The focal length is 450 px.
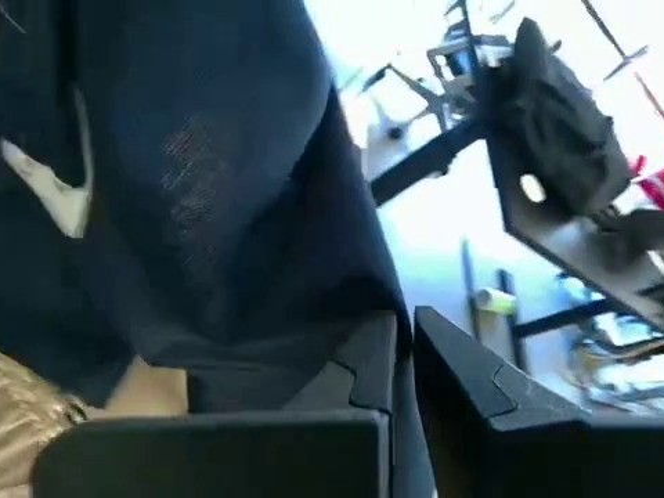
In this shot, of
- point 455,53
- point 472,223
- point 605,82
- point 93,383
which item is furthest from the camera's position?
point 605,82

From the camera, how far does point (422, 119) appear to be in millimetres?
2448

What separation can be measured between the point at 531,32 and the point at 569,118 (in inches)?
13.29

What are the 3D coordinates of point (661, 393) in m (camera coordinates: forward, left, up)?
(2.602, -2.061, -0.905)

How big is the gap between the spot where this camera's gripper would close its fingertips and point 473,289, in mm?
2303

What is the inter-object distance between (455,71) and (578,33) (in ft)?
6.162

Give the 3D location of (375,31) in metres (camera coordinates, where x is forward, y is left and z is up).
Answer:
(2.413, -0.240, 1.185)

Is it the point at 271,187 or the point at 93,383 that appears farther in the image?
the point at 93,383

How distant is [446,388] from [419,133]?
8.132 feet

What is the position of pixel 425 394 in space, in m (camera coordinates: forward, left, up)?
(0.083, -0.018, -0.028)

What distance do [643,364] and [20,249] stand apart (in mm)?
3406

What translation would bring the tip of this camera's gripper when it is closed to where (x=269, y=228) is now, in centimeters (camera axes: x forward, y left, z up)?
(2.8, 3.9, 2.5)

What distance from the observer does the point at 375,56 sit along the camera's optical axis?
7.765 feet

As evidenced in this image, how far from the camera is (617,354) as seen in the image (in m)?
2.785

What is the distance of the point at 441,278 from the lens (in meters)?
2.146

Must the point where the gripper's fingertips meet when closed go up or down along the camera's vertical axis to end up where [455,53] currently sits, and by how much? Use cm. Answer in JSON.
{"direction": "up", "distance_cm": 91.6}

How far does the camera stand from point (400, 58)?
8.070 feet

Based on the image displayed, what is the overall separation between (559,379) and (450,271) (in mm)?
1003

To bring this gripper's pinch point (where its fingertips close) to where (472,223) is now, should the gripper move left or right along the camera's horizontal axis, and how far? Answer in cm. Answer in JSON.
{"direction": "right", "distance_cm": 80.3}

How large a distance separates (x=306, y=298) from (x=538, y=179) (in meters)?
1.009

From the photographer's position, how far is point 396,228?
2067 millimetres

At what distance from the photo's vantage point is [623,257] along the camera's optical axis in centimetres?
121.9

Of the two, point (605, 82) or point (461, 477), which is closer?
point (461, 477)

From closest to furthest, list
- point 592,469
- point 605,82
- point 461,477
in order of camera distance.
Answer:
1. point 592,469
2. point 461,477
3. point 605,82

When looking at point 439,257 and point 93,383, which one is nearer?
point 93,383

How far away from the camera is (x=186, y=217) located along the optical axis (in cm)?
14.3

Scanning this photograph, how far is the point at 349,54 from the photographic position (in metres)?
2.247
